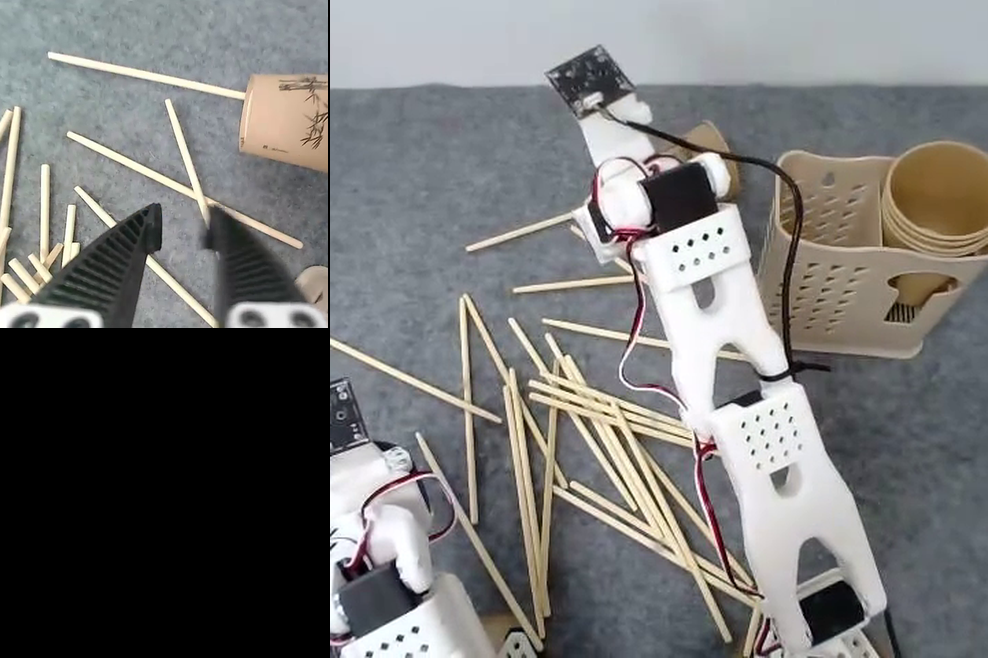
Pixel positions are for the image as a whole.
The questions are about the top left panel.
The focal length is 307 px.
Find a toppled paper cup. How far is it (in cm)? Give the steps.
Position in the image: (318, 126)
Opposite edges: (319, 74), (319, 170)
Size in pixels = 170 - 74 = 96 px
Real size ~ 6.1 cm
Distance from the camera = focal length * real size / size in pixels = 307 * 6.1 / 96 = 19.5 cm
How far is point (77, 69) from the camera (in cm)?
23.6
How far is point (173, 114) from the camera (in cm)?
22.5
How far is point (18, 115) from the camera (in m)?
0.226
